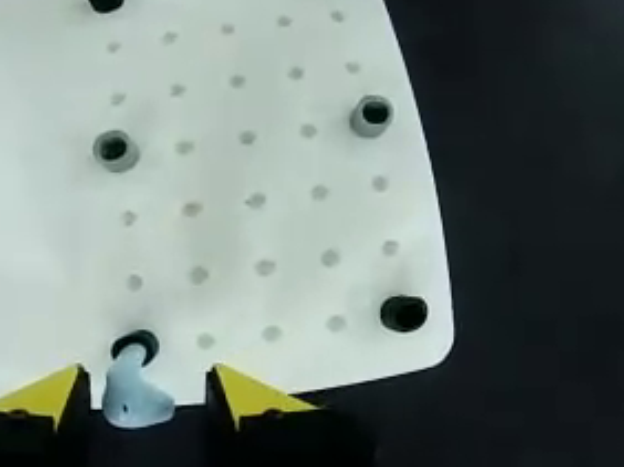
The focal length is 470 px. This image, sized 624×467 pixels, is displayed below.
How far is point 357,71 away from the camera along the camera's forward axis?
0.150 meters

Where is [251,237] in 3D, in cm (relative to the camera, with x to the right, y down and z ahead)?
(-1.8, 0.1, 14.0)

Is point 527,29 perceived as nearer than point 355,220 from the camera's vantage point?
No

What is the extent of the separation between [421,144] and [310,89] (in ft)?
0.134

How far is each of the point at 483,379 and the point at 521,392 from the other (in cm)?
2.0

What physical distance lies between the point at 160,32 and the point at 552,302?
0.172 m

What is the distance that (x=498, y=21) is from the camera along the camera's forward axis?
169 mm

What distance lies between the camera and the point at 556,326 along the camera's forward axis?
16.1 centimetres

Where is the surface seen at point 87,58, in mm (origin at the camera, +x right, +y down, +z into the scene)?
(-73, -60, 137)

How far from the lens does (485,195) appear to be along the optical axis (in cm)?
16.0

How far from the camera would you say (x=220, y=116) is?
5.58 inches

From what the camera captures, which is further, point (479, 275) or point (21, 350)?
point (479, 275)

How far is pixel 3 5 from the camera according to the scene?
133 millimetres

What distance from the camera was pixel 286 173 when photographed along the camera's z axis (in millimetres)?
143

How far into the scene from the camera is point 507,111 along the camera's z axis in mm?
165

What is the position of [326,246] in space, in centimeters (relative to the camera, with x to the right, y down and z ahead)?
(0.4, 0.4, 14.3)

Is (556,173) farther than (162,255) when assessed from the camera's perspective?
Yes

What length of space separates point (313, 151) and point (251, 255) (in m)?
0.037

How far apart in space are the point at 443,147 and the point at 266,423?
4.36 inches

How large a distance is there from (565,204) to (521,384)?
0.067 metres

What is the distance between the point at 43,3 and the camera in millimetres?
136
